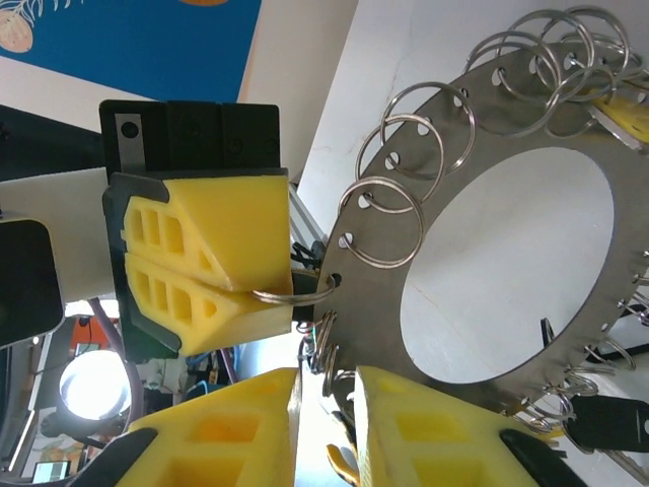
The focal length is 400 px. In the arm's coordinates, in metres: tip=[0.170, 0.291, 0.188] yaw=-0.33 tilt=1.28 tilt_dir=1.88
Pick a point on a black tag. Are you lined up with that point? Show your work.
Black tag: at (598, 420)
Spot straight below the gripper: right of the picture
Offset right in the picture: about -0.033 m
Offset up in the picture: about -0.008 m
Picture right, in the arm's axes = (cos(yaw), sin(yaw)) = (cos(-0.33), sin(-0.33)) = (0.946, -0.324)
Picture up, in the arm's axes = (-sin(yaw), cos(yaw)) = (0.324, 0.946)
Move = offset right * picture right + offset up * picture up = -0.033 * (0.946, -0.324) + (-0.008) * (0.324, 0.946) = (-0.034, 0.003) m
Goal = tip + move = (0.170, 0.291) + (-0.034, 0.003) = (0.136, 0.294) m
Length of the move = sqrt((-0.034)^2 + 0.003^2) = 0.034 m
Lined up (within 0.02 m)? 0.034 >= 0.02, so no
